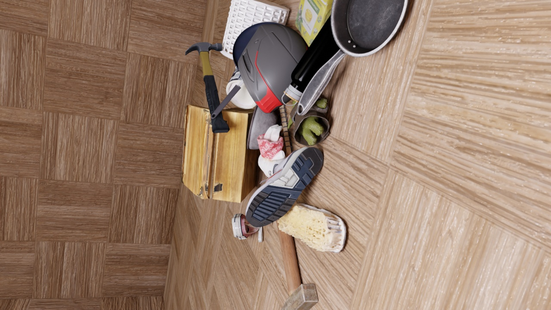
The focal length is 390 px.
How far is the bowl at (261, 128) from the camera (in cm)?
115.5
